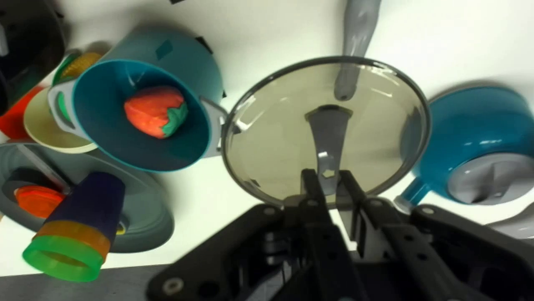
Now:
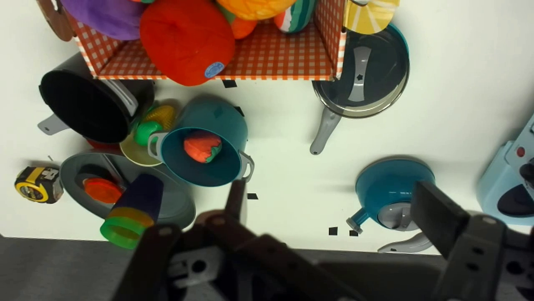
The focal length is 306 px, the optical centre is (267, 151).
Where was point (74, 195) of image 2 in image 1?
[12, 215]
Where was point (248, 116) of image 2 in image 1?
[218, 52]
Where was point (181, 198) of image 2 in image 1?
[155, 204]
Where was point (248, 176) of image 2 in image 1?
[227, 142]
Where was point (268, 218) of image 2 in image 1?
hidden
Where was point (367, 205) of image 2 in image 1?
[425, 172]
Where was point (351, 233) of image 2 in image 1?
hidden
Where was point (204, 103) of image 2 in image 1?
[142, 35]
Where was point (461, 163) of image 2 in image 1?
out of view
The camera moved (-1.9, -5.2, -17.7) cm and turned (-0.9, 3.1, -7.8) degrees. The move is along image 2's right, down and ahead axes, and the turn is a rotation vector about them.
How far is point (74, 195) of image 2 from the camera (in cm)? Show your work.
Same point in image 1: (12, 215)
Lens distortion: small
Without the rotation = (12, 215) rotated by (0.9, -3.1, 7.8) degrees = (-23, 175)
Disparity in x = -23 − 74 = -97 px
Pixels from centre = -23 − 267 = -290 px
Depth = (focal length × move right − pixels from centre × move ahead) ÷ disparity = (306 × (-1.9) − (-290) × (-17.7)) ÷ (-97) = (-581.4 − 5133) ÷ (-97) = -5714.4 ÷ (-97) = 58.9 cm
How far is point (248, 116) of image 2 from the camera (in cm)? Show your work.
Same point in image 1: (218, 52)
Lens distortion: small
Without the rotation = (218, 52) rotated by (0.9, -3.1, 7.8) degrees = (215, 39)
Disparity in y = 39 − 116 = -77 px
Pixels from centre = 39 − 151 = -112 px
Depth = (focal length × move down − pixels from centre × move ahead) ÷ disparity = (306 × (-5.2) − (-112) × (-17.7)) ÷ (-77) = (-1591.2 − 1982.4) ÷ (-77) = -3573.6 ÷ (-77) = 46.4 cm
